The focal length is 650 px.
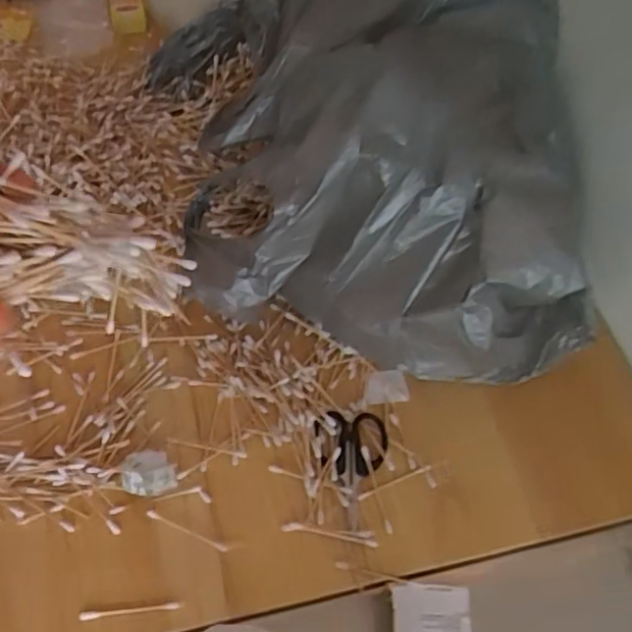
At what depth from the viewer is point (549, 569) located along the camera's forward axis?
58.3 cm

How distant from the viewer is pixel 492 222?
48.9 cm

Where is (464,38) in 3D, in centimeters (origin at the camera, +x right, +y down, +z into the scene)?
(13.7, -25.7, 60.7)

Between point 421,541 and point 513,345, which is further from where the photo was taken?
point 513,345

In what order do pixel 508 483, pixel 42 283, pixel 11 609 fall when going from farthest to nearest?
pixel 508 483 → pixel 11 609 → pixel 42 283

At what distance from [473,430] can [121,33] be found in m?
0.625

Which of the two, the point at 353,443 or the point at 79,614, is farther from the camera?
the point at 353,443

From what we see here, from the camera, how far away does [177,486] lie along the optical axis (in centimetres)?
52.2

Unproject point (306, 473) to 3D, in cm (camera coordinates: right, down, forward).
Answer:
(-0.8, 12.9, 53.5)

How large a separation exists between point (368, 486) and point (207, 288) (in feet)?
0.692

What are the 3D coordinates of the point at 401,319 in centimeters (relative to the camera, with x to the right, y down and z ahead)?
(6.8, 0.3, 52.6)

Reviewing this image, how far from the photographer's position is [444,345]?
21.56 inches

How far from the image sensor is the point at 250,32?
0.649m

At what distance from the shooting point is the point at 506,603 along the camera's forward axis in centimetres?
57.2

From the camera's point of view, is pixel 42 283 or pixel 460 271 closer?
pixel 42 283

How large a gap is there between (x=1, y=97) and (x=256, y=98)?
0.335m

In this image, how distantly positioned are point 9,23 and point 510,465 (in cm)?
75.5

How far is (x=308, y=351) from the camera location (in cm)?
59.7

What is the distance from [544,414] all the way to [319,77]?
36.3cm

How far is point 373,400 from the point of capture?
0.582 m

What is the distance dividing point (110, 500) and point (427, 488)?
25.8 centimetres

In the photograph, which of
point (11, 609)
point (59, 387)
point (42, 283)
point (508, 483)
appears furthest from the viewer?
point (508, 483)

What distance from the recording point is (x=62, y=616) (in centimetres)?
46.8
